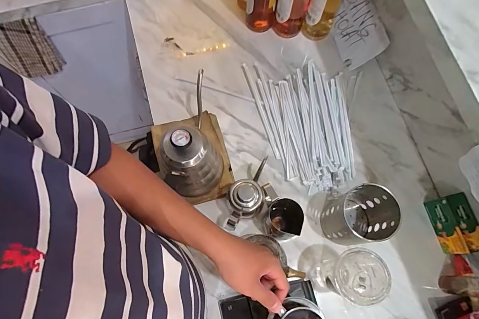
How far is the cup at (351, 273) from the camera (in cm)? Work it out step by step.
Edges: (311, 278), (391, 278)
Real span ≈ 14.5 cm
Apparent span = 391 - 311 = 80 px
Focal length ≈ 270 px
Distance from the camera = focal length · real span / apparent span = 270 · 14.5 / 80 = 48.9 cm
